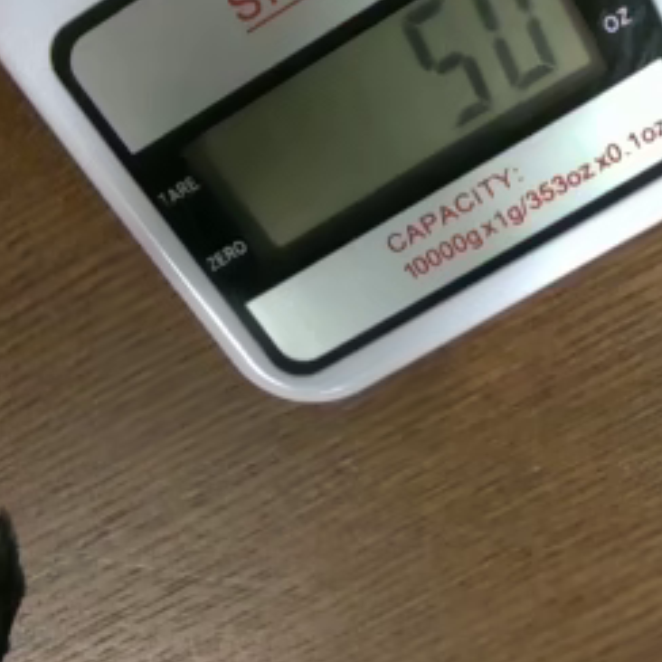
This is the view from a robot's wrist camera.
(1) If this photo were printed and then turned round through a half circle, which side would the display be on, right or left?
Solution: left
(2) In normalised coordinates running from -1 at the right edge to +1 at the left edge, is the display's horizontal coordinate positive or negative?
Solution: negative
